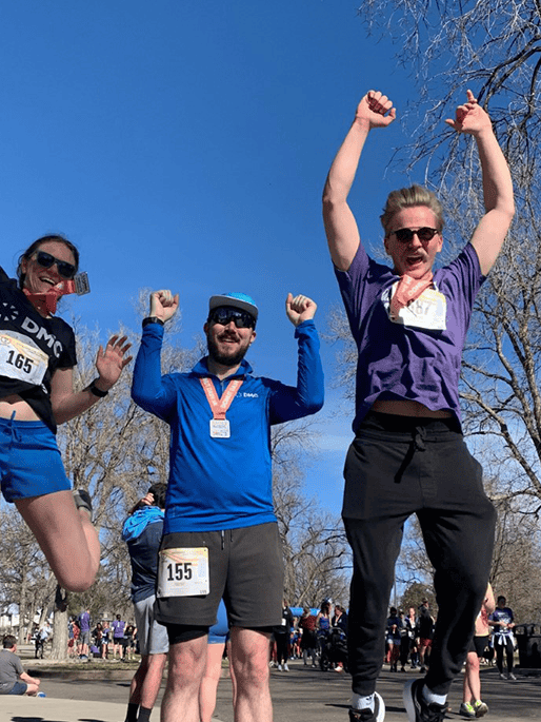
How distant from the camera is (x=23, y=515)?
407cm

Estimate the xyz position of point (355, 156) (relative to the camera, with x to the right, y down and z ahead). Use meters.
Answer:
(0.37, -0.89, 4.27)

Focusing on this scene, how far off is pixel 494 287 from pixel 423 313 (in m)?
23.3

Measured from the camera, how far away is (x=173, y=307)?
435 cm

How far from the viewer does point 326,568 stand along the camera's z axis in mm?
65305

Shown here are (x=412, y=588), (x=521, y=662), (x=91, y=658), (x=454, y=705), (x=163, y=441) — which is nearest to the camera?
(x=454, y=705)

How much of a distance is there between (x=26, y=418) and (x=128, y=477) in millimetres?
29043

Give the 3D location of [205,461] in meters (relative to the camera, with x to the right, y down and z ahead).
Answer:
(-0.28, 0.43, 4.06)

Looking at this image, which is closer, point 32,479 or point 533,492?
point 32,479

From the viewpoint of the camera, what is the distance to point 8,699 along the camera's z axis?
12013 millimetres

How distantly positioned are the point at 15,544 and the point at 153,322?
49617mm

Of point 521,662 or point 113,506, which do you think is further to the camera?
point 113,506

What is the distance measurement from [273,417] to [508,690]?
505 inches

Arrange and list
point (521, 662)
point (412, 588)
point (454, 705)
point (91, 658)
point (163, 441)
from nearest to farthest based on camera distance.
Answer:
point (454, 705), point (521, 662), point (163, 441), point (91, 658), point (412, 588)

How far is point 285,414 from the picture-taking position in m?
4.42

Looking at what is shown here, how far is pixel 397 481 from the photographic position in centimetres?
386

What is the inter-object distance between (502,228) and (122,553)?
37.7 m

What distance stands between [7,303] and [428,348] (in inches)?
71.3

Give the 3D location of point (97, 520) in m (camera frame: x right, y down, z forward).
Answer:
(-6.01, 5.52, 32.93)

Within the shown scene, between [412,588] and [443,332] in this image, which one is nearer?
[443,332]

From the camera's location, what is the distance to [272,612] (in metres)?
3.98

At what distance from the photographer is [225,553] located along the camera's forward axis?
3964 millimetres

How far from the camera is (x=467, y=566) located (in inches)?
152
